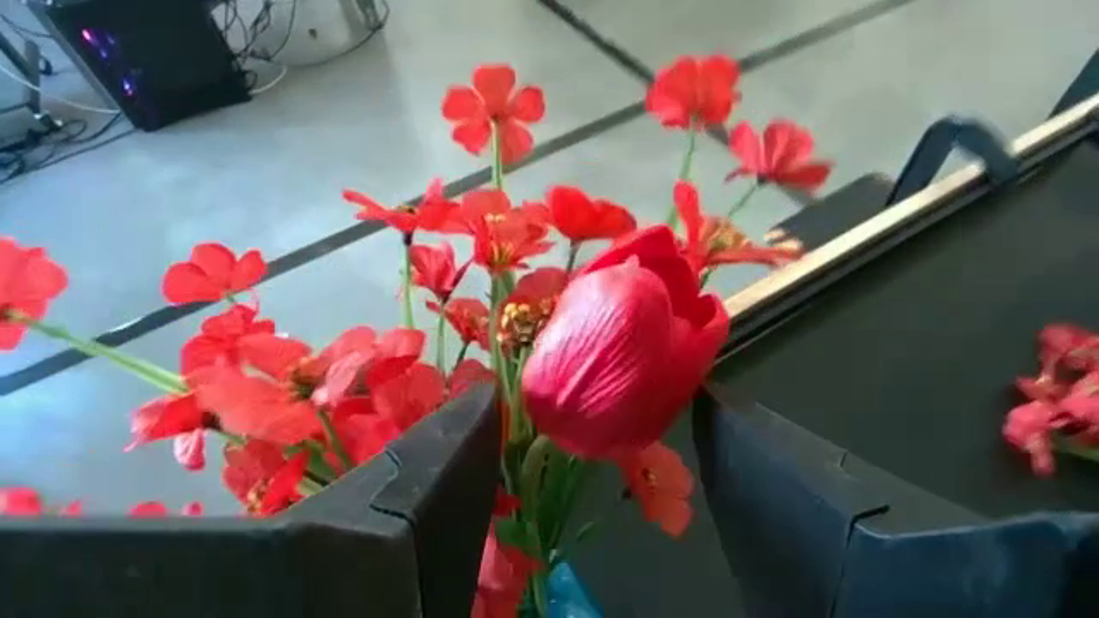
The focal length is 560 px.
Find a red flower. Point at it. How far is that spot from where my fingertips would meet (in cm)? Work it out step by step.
Where the fingertips would meet: pixel (604, 411), depth ≈ 11.0 cm
Red flower: pixel (636, 333), depth ≈ 9.6 cm
Forward = object depth - fingertip depth = 9.6 - 11.0 = -1.4 cm
Right of the fingertips ≈ 0.4 cm
Down from the fingertips ≈ -1.6 cm
Straight-line distance = √(forward² + right² + down²) = √((-1.4)² + 0.4² + (-1.6)²) = 2.2 cm
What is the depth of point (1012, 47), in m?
2.257
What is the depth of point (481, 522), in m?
0.087
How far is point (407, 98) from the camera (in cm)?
233.0
